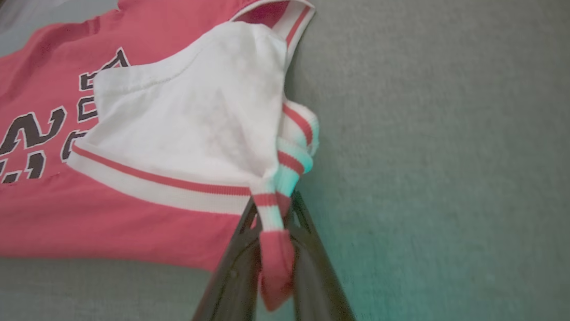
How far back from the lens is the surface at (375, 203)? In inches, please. 5.0 inches from the camera.
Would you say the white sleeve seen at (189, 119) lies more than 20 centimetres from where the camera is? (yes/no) no
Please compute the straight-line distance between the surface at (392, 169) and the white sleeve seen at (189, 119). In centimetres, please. 10.8 centimetres
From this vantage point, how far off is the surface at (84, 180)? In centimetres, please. 14.6 centimetres or so.
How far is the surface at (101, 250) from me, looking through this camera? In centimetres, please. It's 13.0 centimetres away.
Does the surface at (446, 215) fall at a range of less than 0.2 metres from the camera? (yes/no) yes
